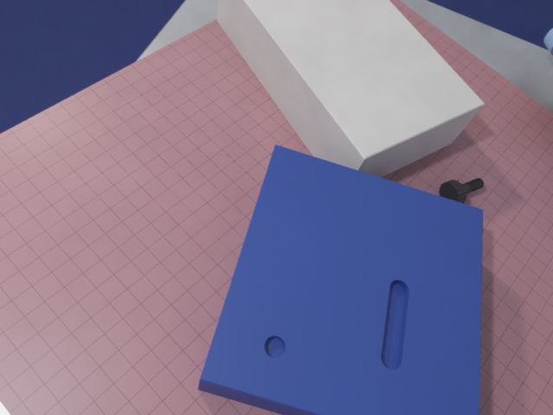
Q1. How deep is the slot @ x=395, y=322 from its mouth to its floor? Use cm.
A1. 0.5

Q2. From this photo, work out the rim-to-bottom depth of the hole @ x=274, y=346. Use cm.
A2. 0.4

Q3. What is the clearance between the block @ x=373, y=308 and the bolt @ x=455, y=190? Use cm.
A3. 2.0

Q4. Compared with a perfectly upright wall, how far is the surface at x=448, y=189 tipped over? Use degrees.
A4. 1

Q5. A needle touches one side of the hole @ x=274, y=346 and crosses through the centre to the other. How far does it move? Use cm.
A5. 1.0

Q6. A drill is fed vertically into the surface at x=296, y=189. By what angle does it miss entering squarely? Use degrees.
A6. 0

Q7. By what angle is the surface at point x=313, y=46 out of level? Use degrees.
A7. 0

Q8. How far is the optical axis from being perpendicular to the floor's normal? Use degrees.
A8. 60

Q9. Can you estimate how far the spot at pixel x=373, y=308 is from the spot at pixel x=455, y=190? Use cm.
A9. 12.4

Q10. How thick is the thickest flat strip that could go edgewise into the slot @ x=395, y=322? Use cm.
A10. 1.1

